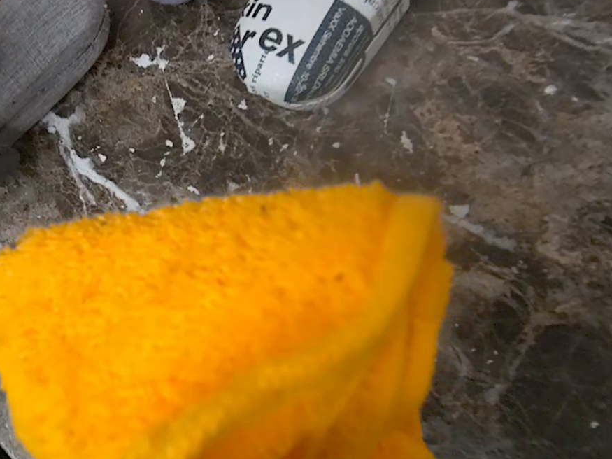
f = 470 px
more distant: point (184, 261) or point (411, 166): point (411, 166)
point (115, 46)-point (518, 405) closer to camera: point (518, 405)
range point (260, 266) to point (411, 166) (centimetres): 16
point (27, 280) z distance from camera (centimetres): 9
